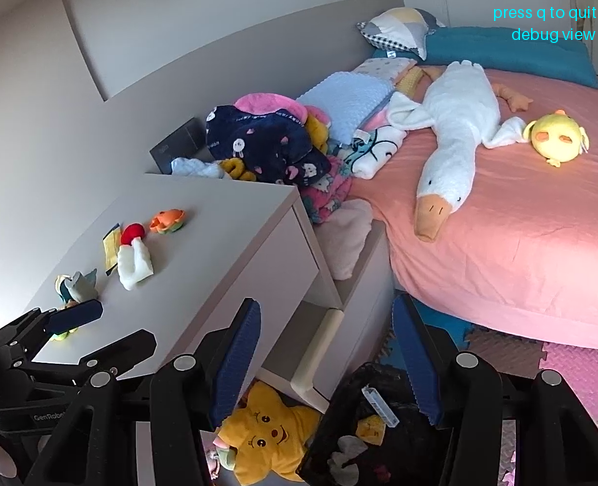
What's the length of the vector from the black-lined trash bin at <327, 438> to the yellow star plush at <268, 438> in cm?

about 19 cm

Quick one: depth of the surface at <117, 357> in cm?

about 14 cm

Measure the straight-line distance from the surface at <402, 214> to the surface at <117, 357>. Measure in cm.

about 71 cm

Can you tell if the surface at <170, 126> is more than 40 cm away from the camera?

yes

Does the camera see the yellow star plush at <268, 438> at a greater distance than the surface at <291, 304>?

yes

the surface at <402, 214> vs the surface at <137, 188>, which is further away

the surface at <402, 214>

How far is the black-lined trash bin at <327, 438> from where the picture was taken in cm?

about 69 cm

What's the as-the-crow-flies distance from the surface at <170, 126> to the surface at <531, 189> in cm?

about 98 cm

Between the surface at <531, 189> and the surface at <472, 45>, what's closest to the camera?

the surface at <531, 189>

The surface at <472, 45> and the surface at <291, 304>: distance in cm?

about 166 cm

